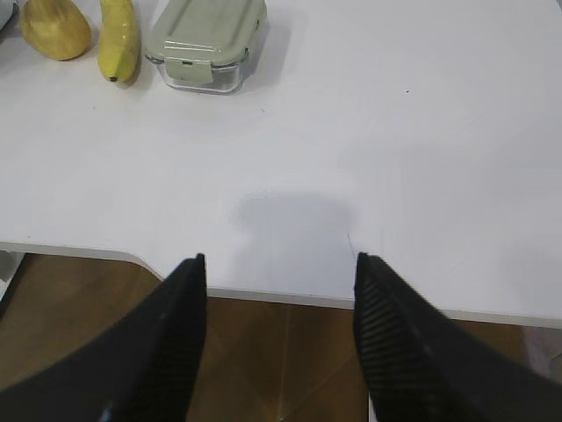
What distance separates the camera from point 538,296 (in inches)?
13.00

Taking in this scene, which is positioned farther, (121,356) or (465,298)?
(465,298)

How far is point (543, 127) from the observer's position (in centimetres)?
43.2

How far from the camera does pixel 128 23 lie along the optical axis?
19.56 inches

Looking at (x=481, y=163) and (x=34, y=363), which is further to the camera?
(x=34, y=363)

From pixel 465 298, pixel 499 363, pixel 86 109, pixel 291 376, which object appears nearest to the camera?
pixel 499 363

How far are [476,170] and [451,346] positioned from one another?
361 mm

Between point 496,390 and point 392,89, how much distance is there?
44.1 centimetres

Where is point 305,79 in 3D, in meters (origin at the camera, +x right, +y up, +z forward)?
(0.025, 0.129, 0.482)

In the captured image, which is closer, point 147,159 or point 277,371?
point 147,159

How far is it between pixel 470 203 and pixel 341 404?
0.83 meters

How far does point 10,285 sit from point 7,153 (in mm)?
969

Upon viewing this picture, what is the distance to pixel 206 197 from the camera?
0.39 metres

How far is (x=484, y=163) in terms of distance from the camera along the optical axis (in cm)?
40.6

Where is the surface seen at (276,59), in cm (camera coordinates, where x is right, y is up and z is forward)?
(-0.8, 15.8, 50.4)

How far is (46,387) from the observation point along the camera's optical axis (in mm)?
63

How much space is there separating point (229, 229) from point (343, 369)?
33.91 inches

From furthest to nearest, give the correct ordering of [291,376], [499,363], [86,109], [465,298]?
[291,376]
[86,109]
[465,298]
[499,363]

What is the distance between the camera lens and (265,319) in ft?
3.82

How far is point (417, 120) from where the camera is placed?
441mm

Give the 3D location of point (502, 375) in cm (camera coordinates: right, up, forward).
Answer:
(3.4, -2.8, 6.7)

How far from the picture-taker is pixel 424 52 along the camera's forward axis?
1.660 feet

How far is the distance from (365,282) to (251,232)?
0.26 metres
